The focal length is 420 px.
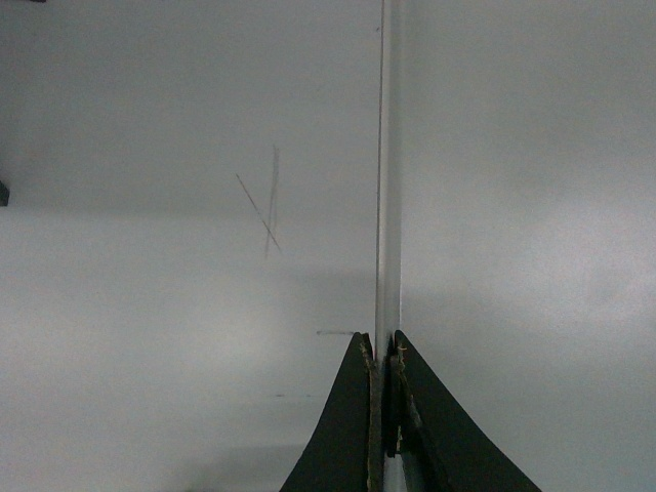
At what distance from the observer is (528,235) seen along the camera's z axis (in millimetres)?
114

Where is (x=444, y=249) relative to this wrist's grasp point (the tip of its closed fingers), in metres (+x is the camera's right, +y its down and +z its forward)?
(0.020, -0.024, 0.013)

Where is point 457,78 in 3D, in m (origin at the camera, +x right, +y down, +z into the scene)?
(0.035, -0.052, 0.121)

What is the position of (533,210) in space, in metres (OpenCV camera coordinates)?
(0.055, -0.012, 0.115)

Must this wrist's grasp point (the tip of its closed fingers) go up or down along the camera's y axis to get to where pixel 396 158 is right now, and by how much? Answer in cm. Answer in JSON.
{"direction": "up", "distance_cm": 5.0}

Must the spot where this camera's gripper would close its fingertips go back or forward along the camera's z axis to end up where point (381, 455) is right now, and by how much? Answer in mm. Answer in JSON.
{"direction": "back", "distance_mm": 27}

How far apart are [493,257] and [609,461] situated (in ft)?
0.20

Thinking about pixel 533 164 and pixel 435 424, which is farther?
pixel 533 164

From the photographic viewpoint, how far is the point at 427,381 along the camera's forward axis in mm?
80

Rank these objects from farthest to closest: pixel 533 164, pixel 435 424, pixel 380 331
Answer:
1. pixel 533 164
2. pixel 380 331
3. pixel 435 424

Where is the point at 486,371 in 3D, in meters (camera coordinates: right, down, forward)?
(0.039, 0.032, 0.110)

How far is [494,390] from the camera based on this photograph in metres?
0.11

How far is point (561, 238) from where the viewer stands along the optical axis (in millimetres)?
115

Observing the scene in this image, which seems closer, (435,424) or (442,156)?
(435,424)

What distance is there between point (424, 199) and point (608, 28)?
0.08 meters

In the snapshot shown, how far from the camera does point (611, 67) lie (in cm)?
12.5

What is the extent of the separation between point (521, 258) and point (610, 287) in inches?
1.10

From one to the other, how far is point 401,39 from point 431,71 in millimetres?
14

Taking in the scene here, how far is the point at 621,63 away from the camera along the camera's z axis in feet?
0.41

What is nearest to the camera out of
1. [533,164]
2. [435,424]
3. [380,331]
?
[435,424]

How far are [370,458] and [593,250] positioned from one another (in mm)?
87

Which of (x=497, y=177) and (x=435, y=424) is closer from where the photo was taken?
(x=435, y=424)

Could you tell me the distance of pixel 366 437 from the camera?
7.0 centimetres

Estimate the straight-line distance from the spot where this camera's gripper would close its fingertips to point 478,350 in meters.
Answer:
0.03

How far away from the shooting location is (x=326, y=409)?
7.3 cm

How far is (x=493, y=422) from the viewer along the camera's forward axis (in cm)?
10.8

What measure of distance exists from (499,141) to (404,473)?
91mm
